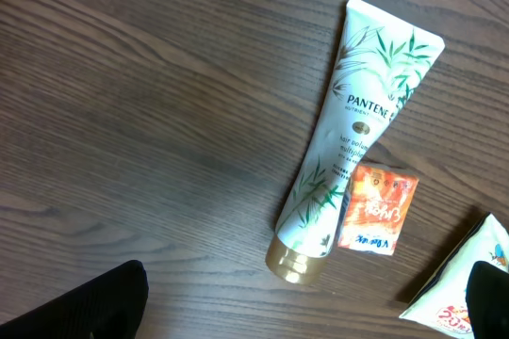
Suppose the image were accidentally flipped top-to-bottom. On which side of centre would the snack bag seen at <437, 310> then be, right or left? Right.
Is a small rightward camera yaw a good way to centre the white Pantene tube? Yes.
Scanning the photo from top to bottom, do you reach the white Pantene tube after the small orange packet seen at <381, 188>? No.
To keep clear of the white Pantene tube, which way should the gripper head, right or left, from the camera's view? Left.
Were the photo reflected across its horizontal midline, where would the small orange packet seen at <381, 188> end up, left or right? Right.
